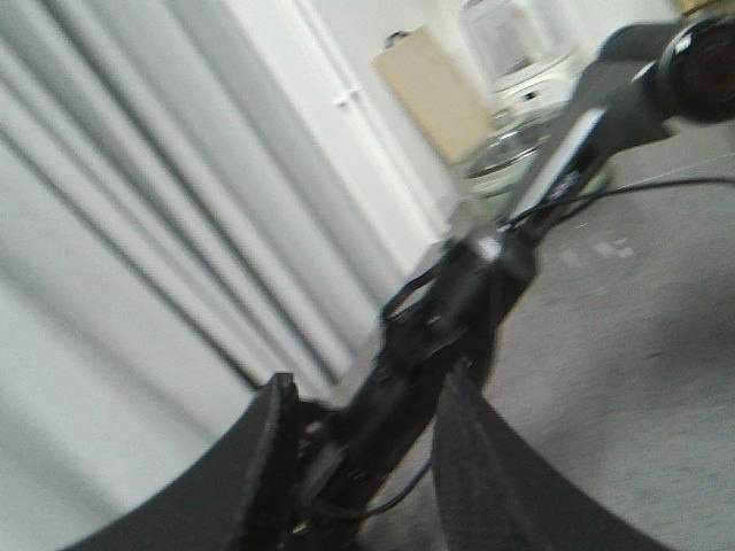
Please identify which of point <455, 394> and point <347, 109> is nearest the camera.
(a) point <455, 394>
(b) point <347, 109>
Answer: (a) point <455, 394>
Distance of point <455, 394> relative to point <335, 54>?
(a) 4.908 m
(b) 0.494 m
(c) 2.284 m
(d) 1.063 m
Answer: (d) 1.063 m
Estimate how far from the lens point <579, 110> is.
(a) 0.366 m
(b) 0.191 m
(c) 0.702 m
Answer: (a) 0.366 m
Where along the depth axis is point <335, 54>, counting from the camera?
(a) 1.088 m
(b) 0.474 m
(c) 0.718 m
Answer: (a) 1.088 m
